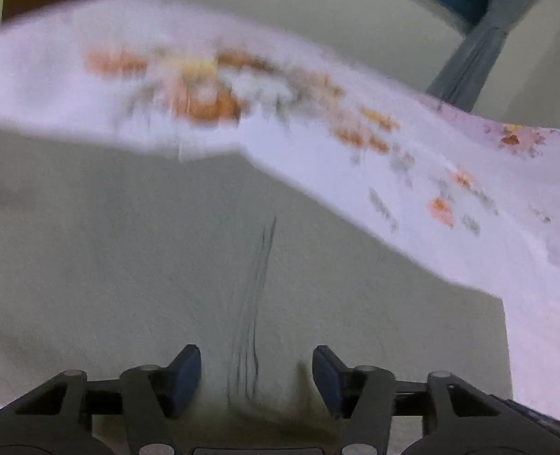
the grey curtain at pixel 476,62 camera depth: 1.58m
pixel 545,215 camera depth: 0.63m
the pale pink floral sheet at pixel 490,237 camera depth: 0.49m
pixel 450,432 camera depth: 0.06m
